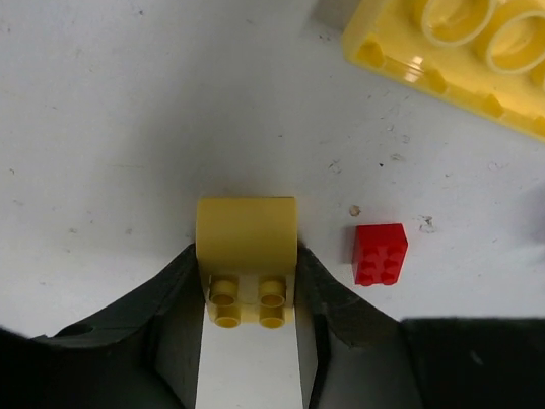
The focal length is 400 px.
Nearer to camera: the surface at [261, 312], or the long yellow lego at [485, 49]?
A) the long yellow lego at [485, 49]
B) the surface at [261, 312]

A)

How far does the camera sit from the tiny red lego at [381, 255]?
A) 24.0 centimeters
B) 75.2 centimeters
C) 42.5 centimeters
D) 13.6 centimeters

D)

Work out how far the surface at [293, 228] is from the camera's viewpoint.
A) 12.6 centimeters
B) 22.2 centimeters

A)

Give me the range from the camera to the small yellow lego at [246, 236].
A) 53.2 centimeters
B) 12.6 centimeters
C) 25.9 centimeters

B)

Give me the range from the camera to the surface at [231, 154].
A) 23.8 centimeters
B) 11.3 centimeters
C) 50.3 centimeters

B)

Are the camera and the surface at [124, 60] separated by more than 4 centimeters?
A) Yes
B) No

A)

